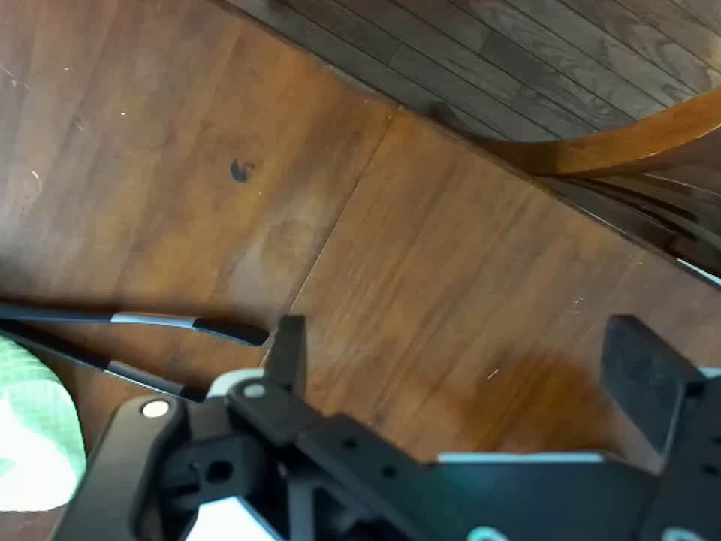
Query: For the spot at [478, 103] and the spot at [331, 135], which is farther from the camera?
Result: spot at [478, 103]
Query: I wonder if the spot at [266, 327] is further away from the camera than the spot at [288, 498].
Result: Yep.
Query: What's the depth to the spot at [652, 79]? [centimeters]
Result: 142.8
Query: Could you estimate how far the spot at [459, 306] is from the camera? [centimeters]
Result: 54.6
